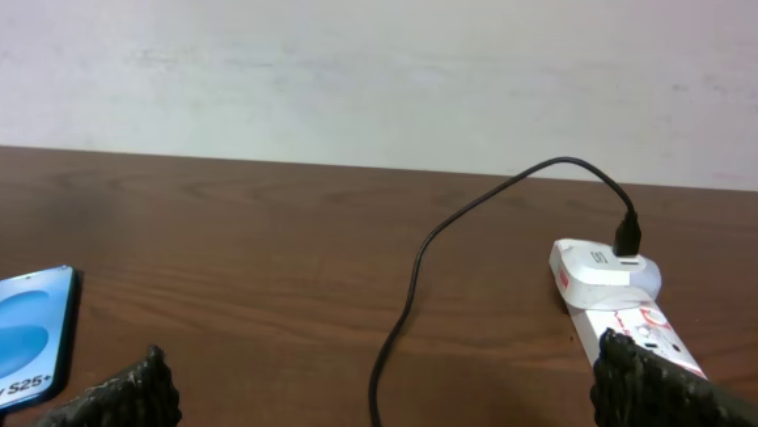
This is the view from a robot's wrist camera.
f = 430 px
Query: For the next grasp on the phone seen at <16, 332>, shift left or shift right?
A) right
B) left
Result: B
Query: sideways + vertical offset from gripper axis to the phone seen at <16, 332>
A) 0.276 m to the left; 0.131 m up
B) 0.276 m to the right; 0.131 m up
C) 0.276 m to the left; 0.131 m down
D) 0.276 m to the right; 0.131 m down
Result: C
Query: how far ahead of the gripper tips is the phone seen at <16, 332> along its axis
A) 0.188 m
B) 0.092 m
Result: A
